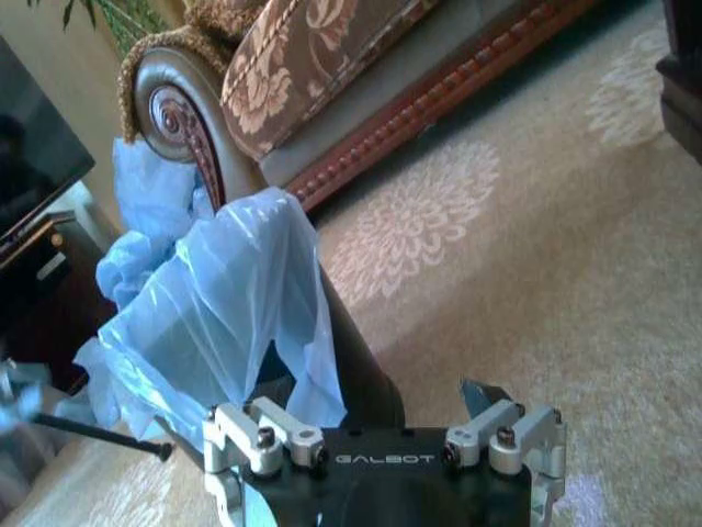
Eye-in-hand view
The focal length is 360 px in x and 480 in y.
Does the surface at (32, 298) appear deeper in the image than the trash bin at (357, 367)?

yes

